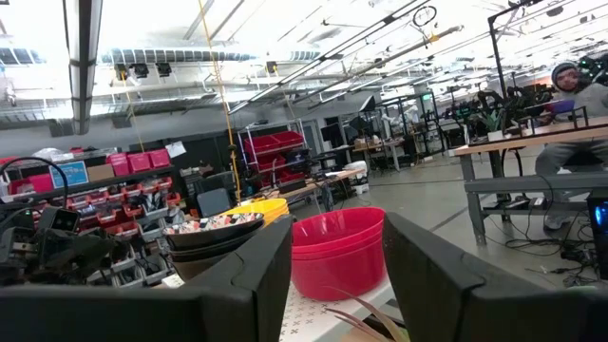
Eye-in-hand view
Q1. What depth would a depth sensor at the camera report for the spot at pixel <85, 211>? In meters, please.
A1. 2.11 m

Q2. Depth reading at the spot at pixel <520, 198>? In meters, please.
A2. 2.60 m

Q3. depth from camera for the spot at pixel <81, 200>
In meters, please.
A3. 2.11 m

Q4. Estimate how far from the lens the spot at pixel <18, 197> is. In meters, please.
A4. 2.10 m

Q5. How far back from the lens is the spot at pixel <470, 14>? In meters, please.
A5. 4.82 m

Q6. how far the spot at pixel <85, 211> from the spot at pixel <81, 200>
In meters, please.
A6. 0.08 m

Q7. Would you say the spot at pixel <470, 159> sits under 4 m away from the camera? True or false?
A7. True

